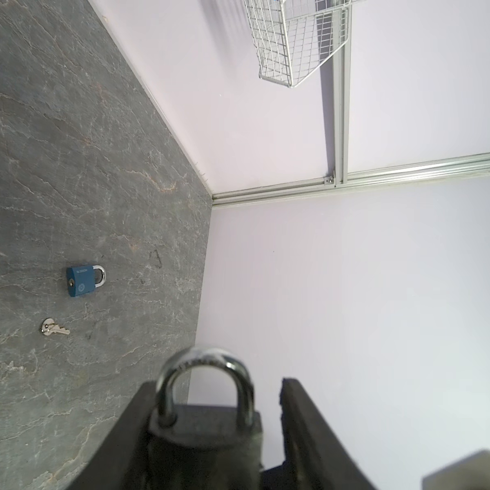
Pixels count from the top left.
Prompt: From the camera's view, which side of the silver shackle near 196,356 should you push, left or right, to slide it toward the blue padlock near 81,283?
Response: right

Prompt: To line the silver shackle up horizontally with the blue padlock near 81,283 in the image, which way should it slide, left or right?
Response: left

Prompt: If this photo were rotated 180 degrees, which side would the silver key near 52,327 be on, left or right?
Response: right

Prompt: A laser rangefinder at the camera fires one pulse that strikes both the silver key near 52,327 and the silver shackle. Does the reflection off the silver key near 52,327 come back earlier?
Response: no

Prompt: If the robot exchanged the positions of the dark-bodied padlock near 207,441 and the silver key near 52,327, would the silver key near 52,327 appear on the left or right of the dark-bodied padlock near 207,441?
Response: right

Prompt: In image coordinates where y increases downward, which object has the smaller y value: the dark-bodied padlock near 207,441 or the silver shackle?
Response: the silver shackle

